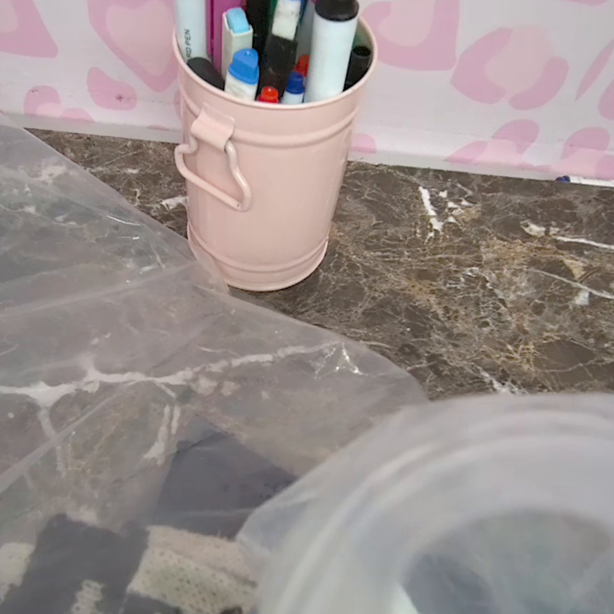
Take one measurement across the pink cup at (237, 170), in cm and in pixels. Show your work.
Actual size ≈ 8.5 cm
Edge pixels: (176, 162), (340, 184)
Size in the image = sqrt((340 - 176)^2 + (184 - 162)^2) = 165 px
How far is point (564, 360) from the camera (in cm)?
28.1
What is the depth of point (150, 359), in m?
0.269
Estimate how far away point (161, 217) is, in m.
0.322
